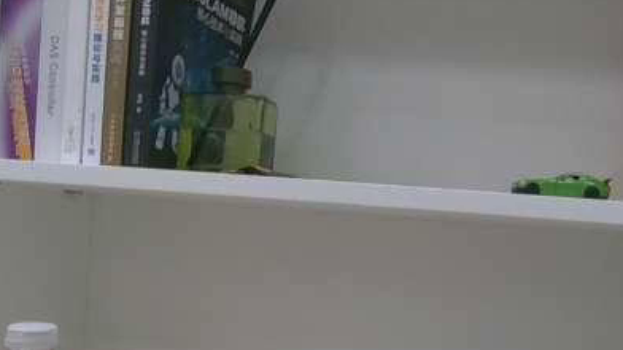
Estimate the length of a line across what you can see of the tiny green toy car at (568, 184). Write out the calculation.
Physical size ≈ 7.9 cm
Edge pixels: (516, 181), (611, 187)
Size in pixels = √((611 - 516)² + (187 - 181)²) = 95 px
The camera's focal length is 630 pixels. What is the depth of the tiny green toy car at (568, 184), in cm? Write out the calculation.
Depth = focal length × physical size / size in pixels = 630 × 7.9 / 95 = 52.4 cm
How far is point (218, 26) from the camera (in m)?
0.68
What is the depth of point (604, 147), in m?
0.71
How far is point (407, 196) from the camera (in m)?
0.50
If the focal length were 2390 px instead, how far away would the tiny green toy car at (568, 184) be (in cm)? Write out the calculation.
Depth = focal length × physical size / size in pixels = 2390 × 7.9 / 95 = 198.7 cm
